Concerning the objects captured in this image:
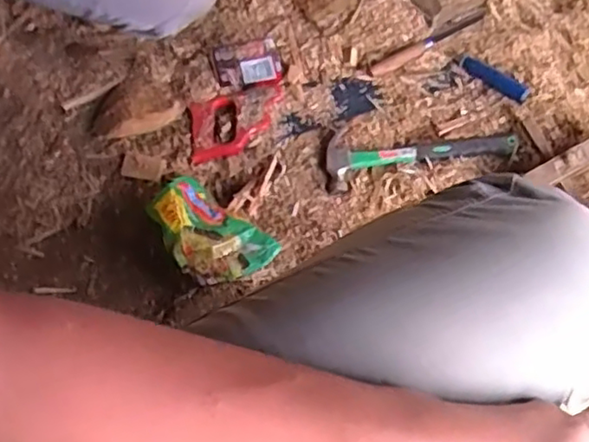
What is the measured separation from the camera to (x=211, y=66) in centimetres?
95.1

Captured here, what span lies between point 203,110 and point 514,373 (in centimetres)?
64.2

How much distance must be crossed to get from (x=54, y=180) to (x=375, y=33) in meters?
0.489

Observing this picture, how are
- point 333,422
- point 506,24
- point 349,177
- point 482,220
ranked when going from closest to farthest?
point 333,422 < point 482,220 < point 349,177 < point 506,24

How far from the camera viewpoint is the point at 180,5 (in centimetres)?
85.6

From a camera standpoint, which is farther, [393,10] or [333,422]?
[393,10]

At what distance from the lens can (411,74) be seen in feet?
3.048

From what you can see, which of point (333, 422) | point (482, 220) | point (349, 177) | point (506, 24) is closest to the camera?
point (333, 422)

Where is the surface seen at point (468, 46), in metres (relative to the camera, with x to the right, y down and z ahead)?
(0.253, -0.251, 0.944)

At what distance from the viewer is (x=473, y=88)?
919 millimetres

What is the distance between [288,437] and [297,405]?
0.060 ft

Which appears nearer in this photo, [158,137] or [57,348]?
[57,348]

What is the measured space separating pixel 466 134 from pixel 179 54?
16.72 inches

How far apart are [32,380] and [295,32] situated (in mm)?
761

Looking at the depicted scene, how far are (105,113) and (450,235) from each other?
630 mm

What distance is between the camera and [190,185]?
85.1 cm

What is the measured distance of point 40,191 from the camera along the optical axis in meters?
0.871

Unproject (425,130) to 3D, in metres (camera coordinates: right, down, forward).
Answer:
(0.184, -0.125, 0.902)

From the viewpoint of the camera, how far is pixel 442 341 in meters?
0.369

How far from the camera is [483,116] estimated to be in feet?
2.950

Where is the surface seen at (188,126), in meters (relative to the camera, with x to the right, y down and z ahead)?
(-0.140, -0.125, 0.900)

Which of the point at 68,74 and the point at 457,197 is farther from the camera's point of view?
the point at 68,74

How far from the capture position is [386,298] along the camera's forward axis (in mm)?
381
